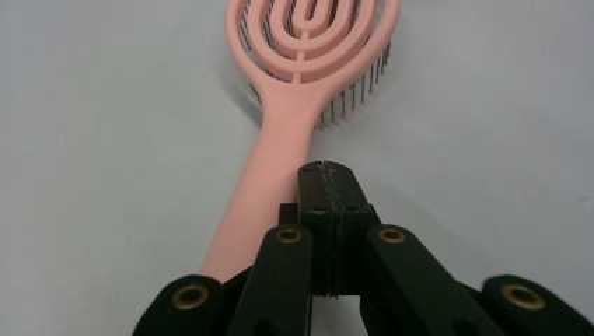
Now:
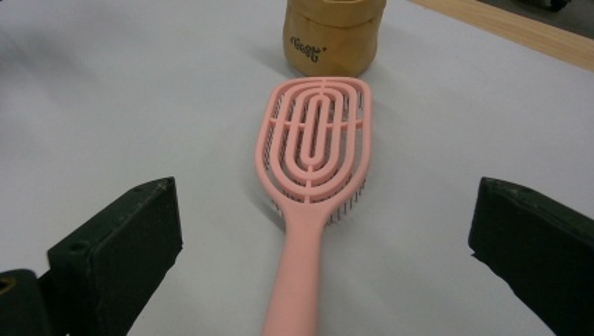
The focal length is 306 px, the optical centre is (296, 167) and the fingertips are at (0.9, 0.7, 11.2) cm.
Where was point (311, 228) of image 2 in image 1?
[297, 116]
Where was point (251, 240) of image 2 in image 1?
[217, 136]
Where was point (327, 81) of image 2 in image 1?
out of view
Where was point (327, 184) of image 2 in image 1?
[327, 54]
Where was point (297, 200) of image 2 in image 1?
[283, 80]
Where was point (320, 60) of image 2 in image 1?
out of view
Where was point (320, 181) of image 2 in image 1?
[317, 52]
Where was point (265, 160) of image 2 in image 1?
[242, 25]
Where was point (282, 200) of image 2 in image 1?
[260, 80]
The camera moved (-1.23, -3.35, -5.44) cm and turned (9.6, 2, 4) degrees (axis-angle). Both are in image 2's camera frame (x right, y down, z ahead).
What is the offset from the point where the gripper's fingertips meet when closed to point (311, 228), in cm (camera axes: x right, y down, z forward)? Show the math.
Match in image 1: (297, 116)
Lens distortion: small
Corrected for the turn = (297, 116) rotated by (-9.6, -2, -4) degrees = (285, 168)
Disparity in y = 168 − 228 = -60 px
Pixels from centre = 168 − 167 = 1 px
Depth = (focal length × move down − pixels from centre × move ahead) / disparity = (306 × (-3.35) − 1 × (-5.44)) / (-60) = (-1025.1 − (-5.44)) / (-60) = -1019.66 / (-60) = 17.0 cm
Right of the camera = (x − centre x) × depth / focal length = (311 − 296) × 17.0 / 306 = 0.8 cm
Down from the camera = (y − centre y) × depth / focal length = (228 − 167) × 17.0 / 306 = 3.4 cm
Offset = (right, down, depth) − fingertips = (0.8, 3.4, 17.0) − (0.9, 0.7, 11.2) = (-0.1, 2.7, 5.8) cm
Between the fingers? no
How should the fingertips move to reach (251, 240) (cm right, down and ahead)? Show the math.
Match in image 1: (217, 136)
Lens distortion: small
Corrected for the turn = (217, 136) rotated by (-9.6, -2, -4) degrees = (205, 193)
Disparity in y = 193 − 240 = -47 px
Pixels from centre = 193 − 167 = 26 px
Depth = (focal length × move down − pixels from centre × move ahead) / disparity = (306 × (-3.35) − 26 × (-5.44)) / (-47) = (-1025.1 − (-141.44)) / (-47) = -883.66 / (-47) = 18.8 cm
Right of the camera = (x − centre x) × depth / focal length = (251 − 296) × 18.8 / 306 = -2.8 cm
Down from the camera = (y − centre y) × depth / focal length = (240 − 167) × 18.8 / 306 = 4.5 cm
Offset = (right, down, depth) − fingertips = (-2.8, 4.5, 18.8) − (0.9, 0.7, 11.2) = (-3.7, 3.8, 7.6) cm
Between the fingers? no
